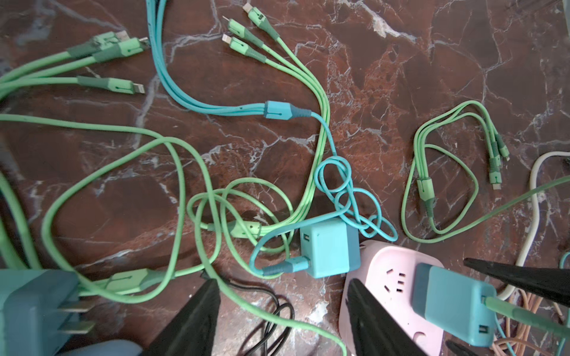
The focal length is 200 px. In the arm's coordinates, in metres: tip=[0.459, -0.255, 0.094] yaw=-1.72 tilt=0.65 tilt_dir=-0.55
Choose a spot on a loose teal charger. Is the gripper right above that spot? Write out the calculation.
Loose teal charger: pixel (329, 246)
Where the gripper would land: (254, 252)
Offset right in the picture ~ 0.058 m
Offset up in the picture ~ 0.007 m
Picture right, in the arm's axes = (cos(yaw), sin(yaw)) = (cos(-1.72), sin(-1.72)) = (-0.149, -0.989)
Picture up, in the arm's axes = (-sin(yaw), cos(yaw)) = (0.989, -0.149)
Move = offset right * picture right + offset up * picture up = 0.058 * (-0.149, -0.989) + 0.007 * (0.989, -0.149) = (-0.002, -0.058) m
Goal = tip + move = (0.459, -0.255) + (-0.002, -0.058) = (0.457, -0.313) m
Length of the move = sqrt((-0.002)**2 + (-0.058)**2) = 0.058 m
Lined up (within 0.02 m)? 0.058 >= 0.02, so no
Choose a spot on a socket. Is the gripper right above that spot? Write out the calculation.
Socket: pixel (392, 277)
Where the gripper would land: (254, 252)
Offset right in the picture ~ 0.117 m
Offset up in the picture ~ -0.021 m
Picture right, in the arm's axes = (cos(yaw), sin(yaw)) = (cos(-1.72), sin(-1.72)) = (-0.149, -0.989)
Picture up, in the arm's axes = (-sin(yaw), cos(yaw)) = (0.989, -0.149)
Move = offset right * picture right + offset up * picture up = 0.117 * (-0.149, -0.989) + (-0.021) * (0.989, -0.149) = (-0.038, -0.113) m
Goal = tip + move = (0.459, -0.255) + (-0.038, -0.113) = (0.421, -0.368) m
Length of the move = sqrt((-0.038)**2 + (-0.113)**2) = 0.119 m
Lined up (within 0.02 m)? 0.119 >= 0.02, so no
